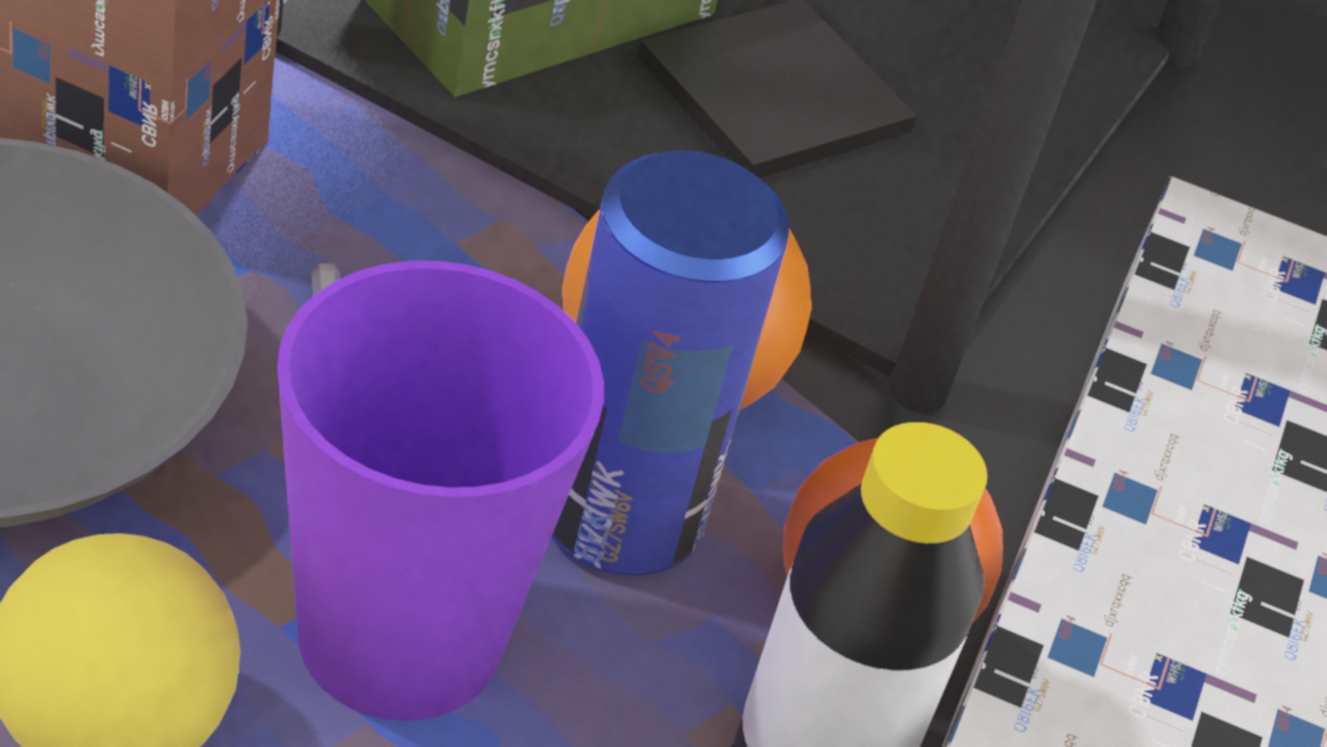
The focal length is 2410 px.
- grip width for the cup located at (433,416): 0.08 m
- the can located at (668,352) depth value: 0.67 m
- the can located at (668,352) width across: 0.05 m
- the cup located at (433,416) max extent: 0.13 m
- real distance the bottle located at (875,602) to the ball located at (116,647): 0.20 m
